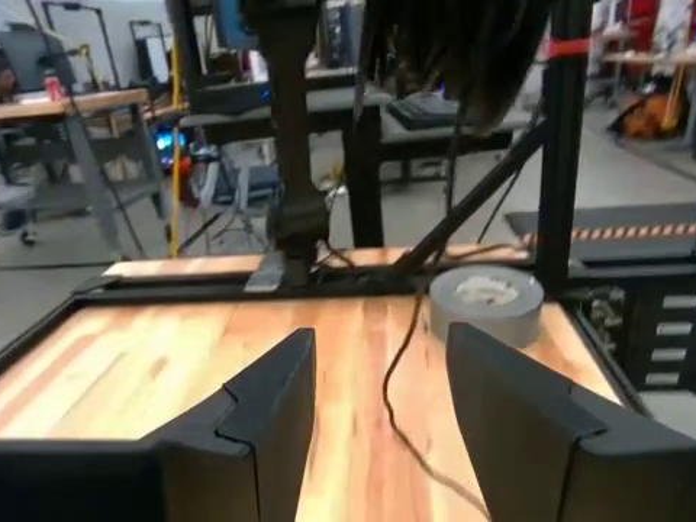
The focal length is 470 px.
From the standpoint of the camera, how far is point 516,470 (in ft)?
0.25

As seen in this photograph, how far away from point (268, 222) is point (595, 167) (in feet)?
12.60

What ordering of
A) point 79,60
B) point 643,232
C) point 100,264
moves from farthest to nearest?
1. point 79,60
2. point 100,264
3. point 643,232

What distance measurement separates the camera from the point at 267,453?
0.06 meters

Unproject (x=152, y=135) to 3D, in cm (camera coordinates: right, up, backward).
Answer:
(-127.7, 82.1, -306.3)

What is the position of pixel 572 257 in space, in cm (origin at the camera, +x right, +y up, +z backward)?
(32.7, 0.5, -68.6)

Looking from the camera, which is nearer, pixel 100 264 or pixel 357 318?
pixel 357 318

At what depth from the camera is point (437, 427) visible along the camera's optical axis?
1.468ft

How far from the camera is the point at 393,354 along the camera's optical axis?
0.56 m

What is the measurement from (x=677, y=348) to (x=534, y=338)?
27.8 cm

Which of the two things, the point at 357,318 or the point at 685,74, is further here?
the point at 685,74

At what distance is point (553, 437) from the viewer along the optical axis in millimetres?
65

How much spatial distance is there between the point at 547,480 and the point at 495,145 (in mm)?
1030

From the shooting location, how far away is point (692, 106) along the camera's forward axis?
3.87 metres

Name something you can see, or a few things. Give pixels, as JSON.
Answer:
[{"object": "single strand", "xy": [386, 387]}]

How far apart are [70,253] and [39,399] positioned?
3078mm

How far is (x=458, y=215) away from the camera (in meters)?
0.64

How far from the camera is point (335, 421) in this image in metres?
0.47
